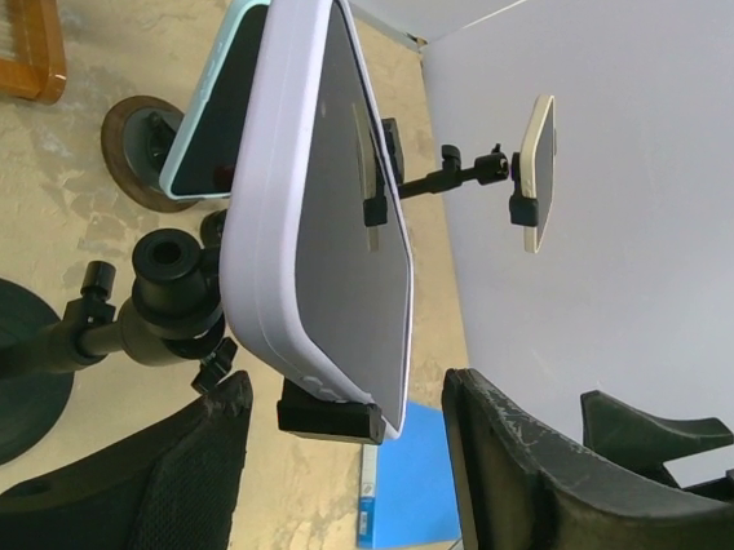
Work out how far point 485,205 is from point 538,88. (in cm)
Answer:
My estimate is 18.9 centimetres.
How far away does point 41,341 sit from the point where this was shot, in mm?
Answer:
It's 243 millimetres away.
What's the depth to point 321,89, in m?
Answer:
That's 0.095 metres.
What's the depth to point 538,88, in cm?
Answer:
It's roughly 81.8 centimetres from the lens.
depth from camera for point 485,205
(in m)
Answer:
Looks like 0.870 metres.
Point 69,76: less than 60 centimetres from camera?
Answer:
Yes.
